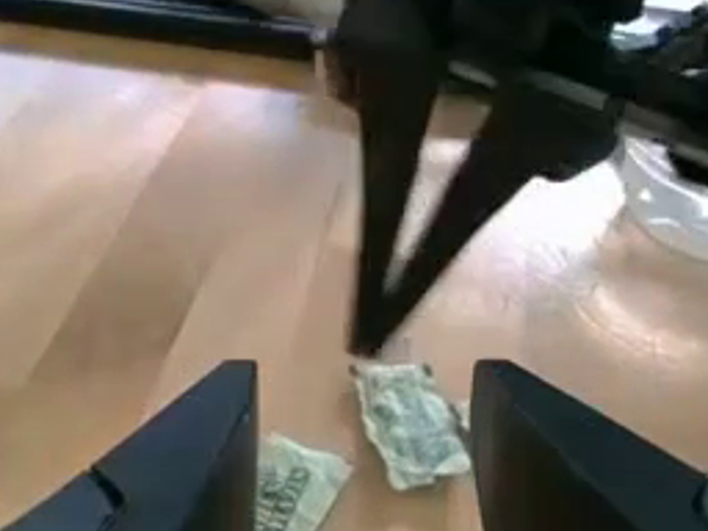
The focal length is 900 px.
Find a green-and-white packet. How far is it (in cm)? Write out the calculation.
Position in the image: (405, 413)
Edges: (365, 430), (451, 409)
Apparent span = sqrt((451 - 365)^2 + (430 - 409)^2) = 89 px
Actual span ≈ 3.4 cm
Depth = focal length * actual span / apparent span = 900 * 3.4 / 89 = 34.4 cm
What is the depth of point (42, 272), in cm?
39.6
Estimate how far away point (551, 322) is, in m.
0.383
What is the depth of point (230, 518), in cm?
8.1
